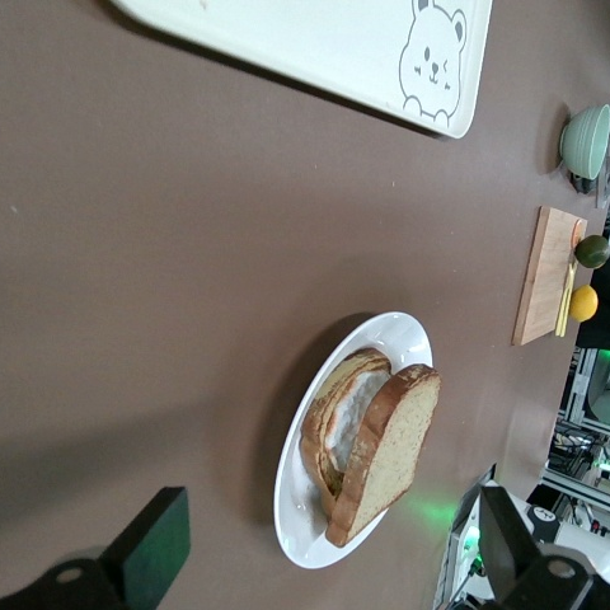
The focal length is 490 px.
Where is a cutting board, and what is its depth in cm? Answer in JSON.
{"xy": [547, 270], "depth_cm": 87.8}
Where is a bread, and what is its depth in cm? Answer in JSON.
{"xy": [380, 473], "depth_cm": 38.4}
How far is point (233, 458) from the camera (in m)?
0.330
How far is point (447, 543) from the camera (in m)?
0.805
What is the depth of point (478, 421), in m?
0.782
